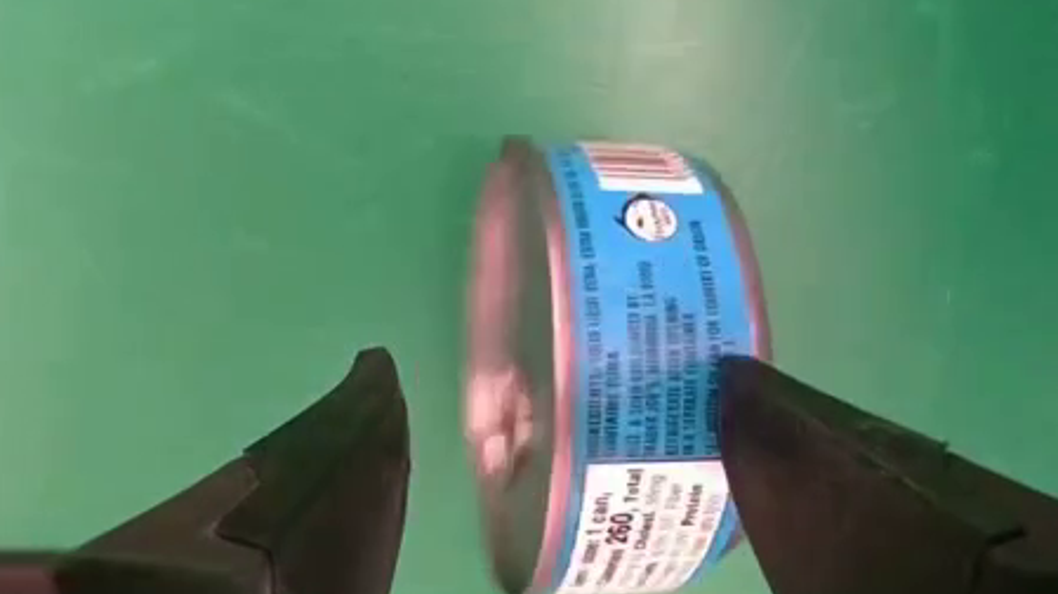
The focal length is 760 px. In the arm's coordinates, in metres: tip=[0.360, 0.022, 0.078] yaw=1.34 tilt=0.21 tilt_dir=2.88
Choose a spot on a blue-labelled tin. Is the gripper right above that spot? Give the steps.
Blue-labelled tin: pixel (613, 364)
Going straight down, the gripper lands at: (576, 389)
Offset right in the picture ≈ 0.003 m
Offset up in the picture ≈ 0.007 m
Picture right, in the arm's axes = (cos(yaw), sin(yaw)) = (cos(1.34), sin(1.34)) = (0.229, 0.973)
Picture up, in the arm's axes = (-sin(yaw), cos(yaw)) = (-0.973, 0.229)
Move = offset right × picture right + offset up × picture up = 0.003 × (0.229, 0.973) + 0.007 × (-0.973, 0.229) = (-0.006, 0.005) m
New position = tip + move = (0.360, 0.022) + (-0.006, 0.005) = (0.354, 0.027) m
Distance to move = √((-0.006)² + 0.005²) = 0.008 m
Lined up (within 0.02 m)? 0.008 < 0.02, so yes
